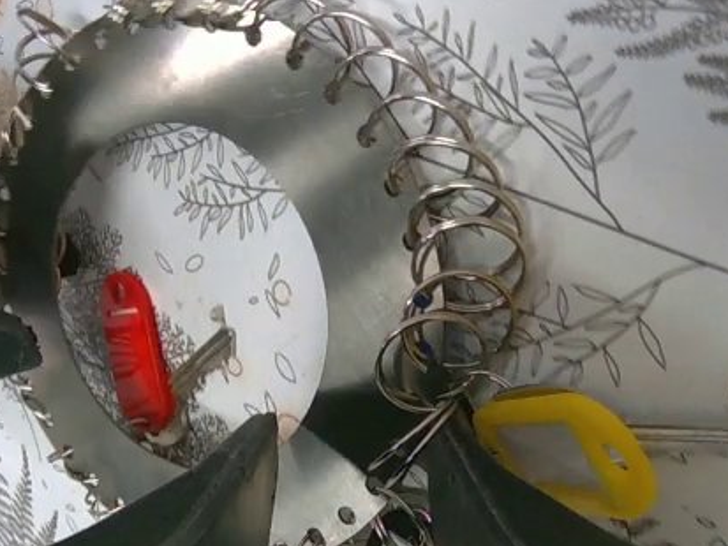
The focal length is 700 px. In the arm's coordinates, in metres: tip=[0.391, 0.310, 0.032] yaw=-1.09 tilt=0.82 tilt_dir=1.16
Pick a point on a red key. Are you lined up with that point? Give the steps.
Red key: pixel (141, 379)
Where the gripper would land, going straight down: (371, 416)
Error right in the picture ~ -0.080 m
Error up in the picture ~ -0.007 m, ignoring height (the point only appears above the landing spot because of the viewpoint)
Picture right, in the arm's axes = (cos(yaw), sin(yaw)) = (cos(-1.09), sin(-1.09)) = (0.462, -0.887)
Picture up, in the arm's axes = (-sin(yaw), cos(yaw)) = (0.887, 0.462)
Move = error right * picture right + error up * picture up = -0.080 * (0.462, -0.887) + (-0.007) * (0.887, 0.462) = (-0.043, 0.068) m
Goal = tip + move = (0.391, 0.310) + (-0.043, 0.068) = (0.348, 0.378) m
Length of the move = sqrt((-0.043)**2 + 0.068**2) = 0.080 m
Lined up (within 0.02 m)? 0.080 >= 0.02, so no
